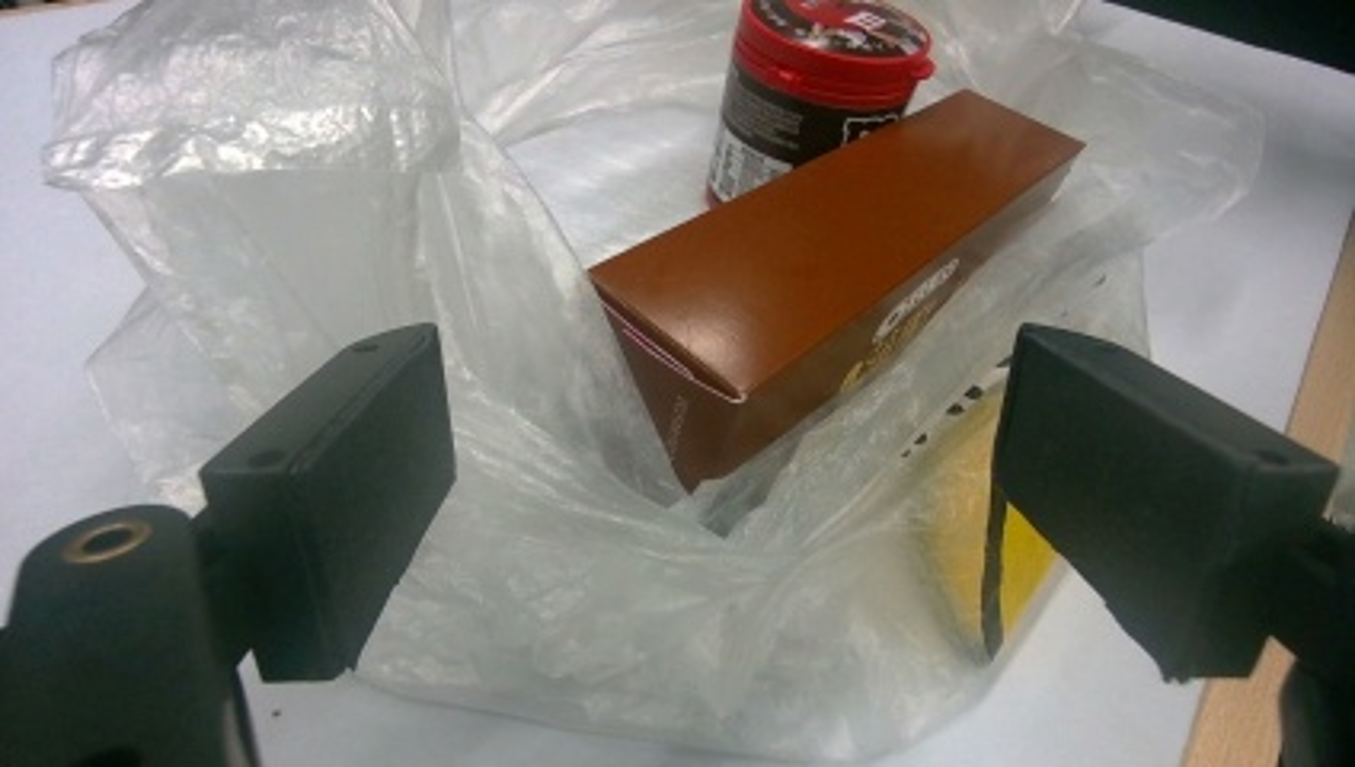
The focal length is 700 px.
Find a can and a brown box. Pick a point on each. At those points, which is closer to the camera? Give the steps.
Can: at (829, 65), depth ≈ 21.1 cm
Brown box: at (778, 295), depth ≈ 15.7 cm
Compare the depths: 15.7 < 21.1
Answer: brown box
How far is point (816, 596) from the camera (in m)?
0.15
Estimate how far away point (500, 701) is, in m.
0.14
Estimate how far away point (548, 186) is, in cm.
26.8
